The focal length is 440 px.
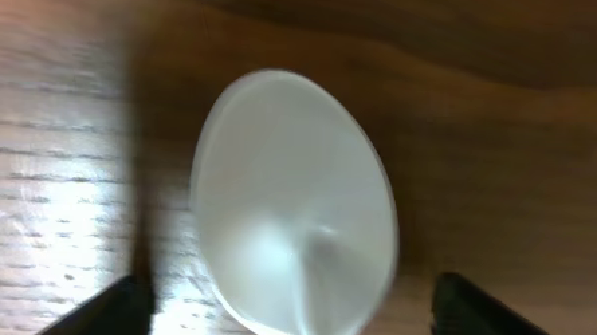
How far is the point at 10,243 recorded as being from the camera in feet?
0.299

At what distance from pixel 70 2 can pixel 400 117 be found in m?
0.067

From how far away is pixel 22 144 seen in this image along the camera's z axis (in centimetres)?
8.4

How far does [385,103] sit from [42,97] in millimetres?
67

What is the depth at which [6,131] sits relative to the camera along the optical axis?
0.083m

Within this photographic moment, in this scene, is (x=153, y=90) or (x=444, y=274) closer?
(x=153, y=90)

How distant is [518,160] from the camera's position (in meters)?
0.096

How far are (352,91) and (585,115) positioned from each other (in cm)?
5.1

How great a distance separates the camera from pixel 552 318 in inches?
4.43

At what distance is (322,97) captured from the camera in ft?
0.280

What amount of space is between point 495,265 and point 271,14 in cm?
7.7

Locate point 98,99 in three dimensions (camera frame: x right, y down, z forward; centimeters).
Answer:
(-3.9, -1.3, 8.2)

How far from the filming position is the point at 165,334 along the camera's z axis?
103 millimetres

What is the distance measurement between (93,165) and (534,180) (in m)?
0.095

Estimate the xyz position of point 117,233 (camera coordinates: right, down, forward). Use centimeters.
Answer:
(-3.9, 1.4, 9.3)

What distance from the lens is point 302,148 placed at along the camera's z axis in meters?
0.085

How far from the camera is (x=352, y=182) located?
8.8 cm

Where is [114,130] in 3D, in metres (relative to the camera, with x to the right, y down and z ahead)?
(-0.037, -0.007, 0.085)
